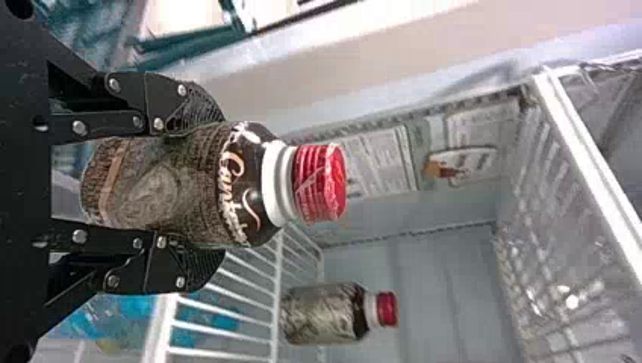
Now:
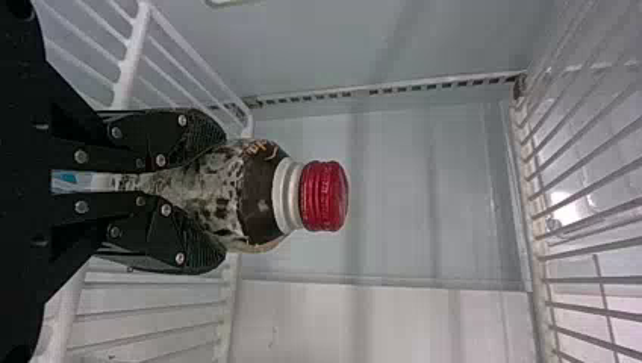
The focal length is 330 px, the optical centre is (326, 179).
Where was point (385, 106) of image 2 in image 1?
[411, 241]
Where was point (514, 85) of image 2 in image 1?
[490, 227]
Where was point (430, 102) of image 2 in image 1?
[440, 236]
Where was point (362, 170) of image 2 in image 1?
[402, 285]
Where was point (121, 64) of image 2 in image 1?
[275, 251]
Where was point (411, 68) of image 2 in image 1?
[425, 222]
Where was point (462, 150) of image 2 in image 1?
[466, 268]
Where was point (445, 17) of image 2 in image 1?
[440, 202]
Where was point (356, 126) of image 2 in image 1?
[394, 255]
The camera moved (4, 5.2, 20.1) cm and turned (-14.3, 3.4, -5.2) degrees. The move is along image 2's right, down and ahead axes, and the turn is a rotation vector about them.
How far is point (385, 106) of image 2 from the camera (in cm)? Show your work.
Match in image 1: (411, 241)
Lens distortion: small
Corrected for the turn = (411, 241) rotated by (14.3, -3.4, 5.2) degrees = (387, 164)
Parallax in y = 164 - 106 = 58 px
Pixels from centre = 164 - 179 = -15 px
Depth = (focal length * move down - pixels from centre * move ahead) / parallax = (330 * 5.2 - (-15) * 20.1) / 58 = (1716 - (-301.5)) / 58 = 2017.5 / 58 = 34.8 cm
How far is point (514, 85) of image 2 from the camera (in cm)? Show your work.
Match in image 1: (490, 227)
Lens distortion: small
Corrected for the turn = (490, 227) rotated by (14.3, -3.4, 5.2) degrees = (464, 157)
Parallax in y = 157 - 85 = 72 px
Pixels from centre = 157 - 179 = -22 px
Depth = (focal length * move down - pixels from centre * move ahead) / parallax = (330 * 5.2 - (-22) * 20.1) / 72 = (1716 - (-442.2)) / 72 = 2158.2 / 72 = 30.0 cm
